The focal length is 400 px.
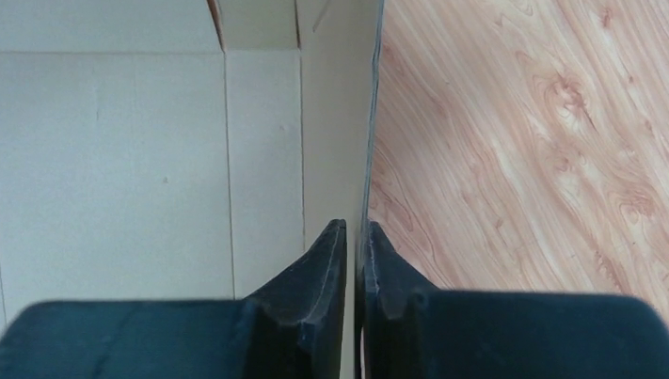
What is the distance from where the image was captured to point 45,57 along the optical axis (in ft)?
1.027

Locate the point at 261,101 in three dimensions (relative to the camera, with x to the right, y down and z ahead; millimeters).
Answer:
(-58, -71, 323)

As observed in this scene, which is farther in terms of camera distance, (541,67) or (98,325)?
(541,67)

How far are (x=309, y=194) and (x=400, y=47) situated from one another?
140 millimetres

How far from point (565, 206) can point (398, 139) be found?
16.2cm

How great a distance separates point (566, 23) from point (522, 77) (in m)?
0.058

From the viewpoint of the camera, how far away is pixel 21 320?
0.035 m

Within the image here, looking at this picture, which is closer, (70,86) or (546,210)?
(70,86)

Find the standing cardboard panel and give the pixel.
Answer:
(334, 100)

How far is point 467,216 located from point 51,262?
1.133ft

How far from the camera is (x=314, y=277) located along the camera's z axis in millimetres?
92

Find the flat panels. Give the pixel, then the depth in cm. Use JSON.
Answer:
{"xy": [100, 147], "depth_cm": 32.4}

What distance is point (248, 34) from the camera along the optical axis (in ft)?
1.037

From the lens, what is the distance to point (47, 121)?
1.049 feet

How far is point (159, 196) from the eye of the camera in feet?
1.084

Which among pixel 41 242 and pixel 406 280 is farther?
pixel 41 242

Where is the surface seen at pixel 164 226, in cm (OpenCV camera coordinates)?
(-13.8, 3.0, 33.4)

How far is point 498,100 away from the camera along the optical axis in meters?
0.331

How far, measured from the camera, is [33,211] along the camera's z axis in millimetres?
329
